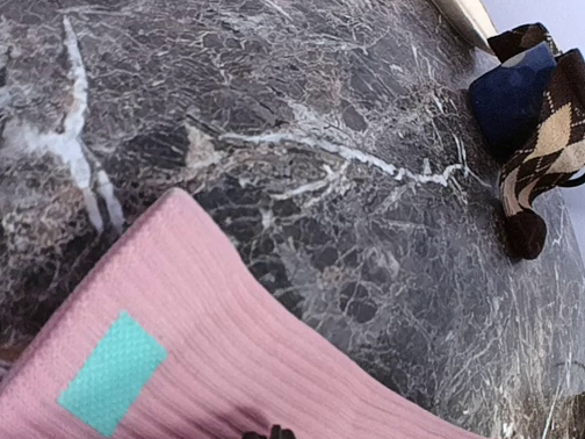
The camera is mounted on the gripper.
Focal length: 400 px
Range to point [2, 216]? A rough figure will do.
approx. 0.07m
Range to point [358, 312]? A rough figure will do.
approx. 0.14m
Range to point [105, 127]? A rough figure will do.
approx. 0.10m
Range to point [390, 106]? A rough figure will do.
approx. 0.21m
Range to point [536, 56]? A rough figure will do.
approx. 0.25m
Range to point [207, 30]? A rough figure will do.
approx. 0.14m
